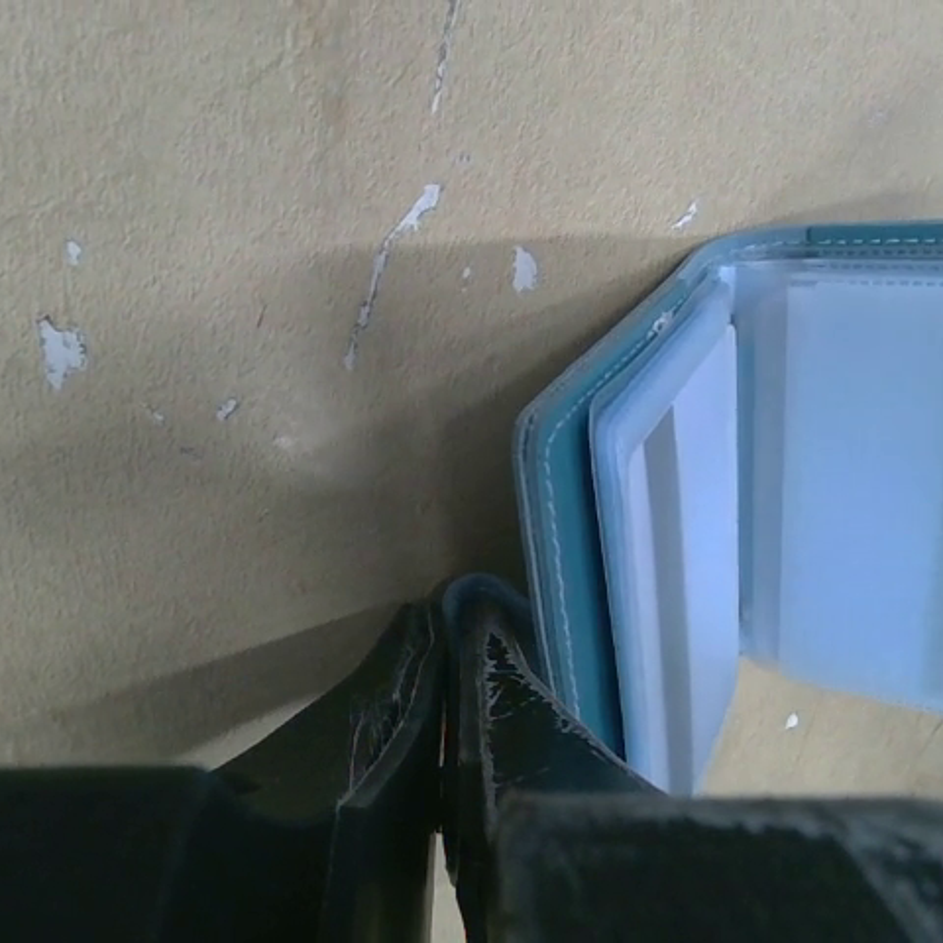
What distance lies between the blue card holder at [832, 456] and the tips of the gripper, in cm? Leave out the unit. 7.6
